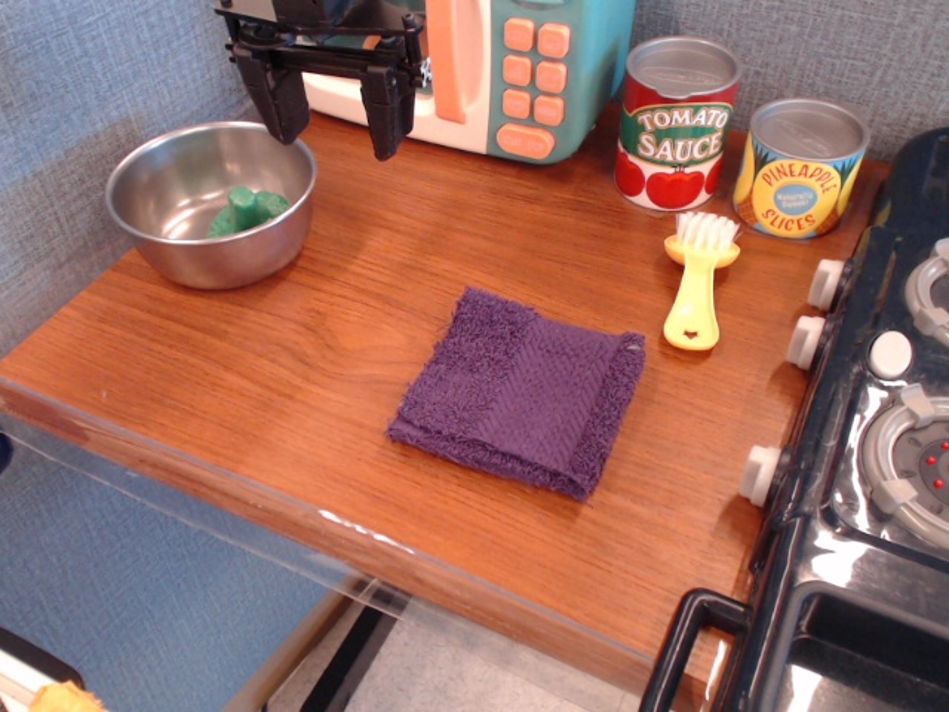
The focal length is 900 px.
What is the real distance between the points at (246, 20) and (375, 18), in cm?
6.2
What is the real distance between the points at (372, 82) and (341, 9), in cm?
3.3
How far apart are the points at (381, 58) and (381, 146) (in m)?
0.043
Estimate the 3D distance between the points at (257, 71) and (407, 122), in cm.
7.2
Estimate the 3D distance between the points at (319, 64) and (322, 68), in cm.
0.2
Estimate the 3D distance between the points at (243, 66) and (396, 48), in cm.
7.7
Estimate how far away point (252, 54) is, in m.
0.411
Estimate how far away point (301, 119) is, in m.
0.453
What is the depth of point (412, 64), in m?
0.393
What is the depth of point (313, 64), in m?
0.411
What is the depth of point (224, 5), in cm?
41.0
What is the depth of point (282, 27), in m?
0.394
